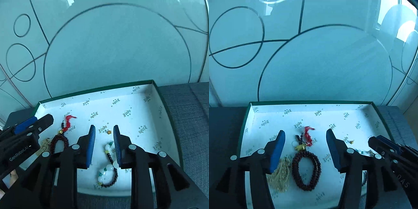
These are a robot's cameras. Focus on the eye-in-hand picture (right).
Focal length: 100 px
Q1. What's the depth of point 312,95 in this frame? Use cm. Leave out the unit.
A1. 26.9

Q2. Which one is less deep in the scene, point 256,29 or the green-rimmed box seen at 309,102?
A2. point 256,29

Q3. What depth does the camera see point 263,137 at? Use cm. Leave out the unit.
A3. 16.4

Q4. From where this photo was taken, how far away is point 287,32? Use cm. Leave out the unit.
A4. 14.5

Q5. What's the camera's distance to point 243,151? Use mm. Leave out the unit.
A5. 123

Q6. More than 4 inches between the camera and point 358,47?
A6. yes

